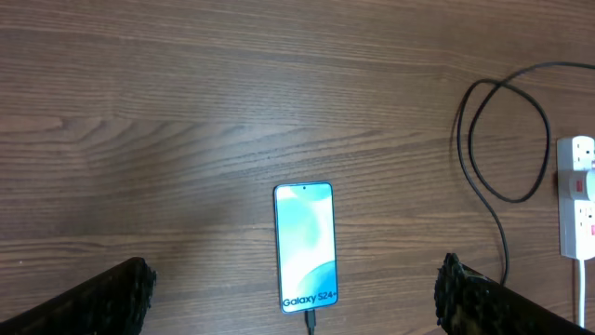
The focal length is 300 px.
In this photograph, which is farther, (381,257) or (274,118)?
(381,257)

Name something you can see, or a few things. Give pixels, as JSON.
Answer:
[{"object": "cable coil", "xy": [507, 140]}]

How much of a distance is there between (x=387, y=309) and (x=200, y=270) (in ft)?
0.85

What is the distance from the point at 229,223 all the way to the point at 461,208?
34.7 centimetres

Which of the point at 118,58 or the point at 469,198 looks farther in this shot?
the point at 469,198

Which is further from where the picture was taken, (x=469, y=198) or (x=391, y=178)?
(x=469, y=198)

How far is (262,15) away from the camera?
37.3 centimetres

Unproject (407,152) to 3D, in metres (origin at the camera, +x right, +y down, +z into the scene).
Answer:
(0.156, -0.023, 0.432)

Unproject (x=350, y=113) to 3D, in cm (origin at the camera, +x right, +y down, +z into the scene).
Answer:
(6.9, -7.3, 40.6)

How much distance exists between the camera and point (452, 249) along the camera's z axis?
45.4 cm

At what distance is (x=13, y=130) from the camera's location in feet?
0.97

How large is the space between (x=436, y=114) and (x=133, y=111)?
0.40 m

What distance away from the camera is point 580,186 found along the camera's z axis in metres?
0.48

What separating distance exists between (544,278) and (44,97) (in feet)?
2.48

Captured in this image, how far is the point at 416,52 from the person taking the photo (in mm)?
439

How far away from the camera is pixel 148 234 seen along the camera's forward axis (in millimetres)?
331

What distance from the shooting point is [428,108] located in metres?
0.44

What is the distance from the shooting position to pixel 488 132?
0.48 m
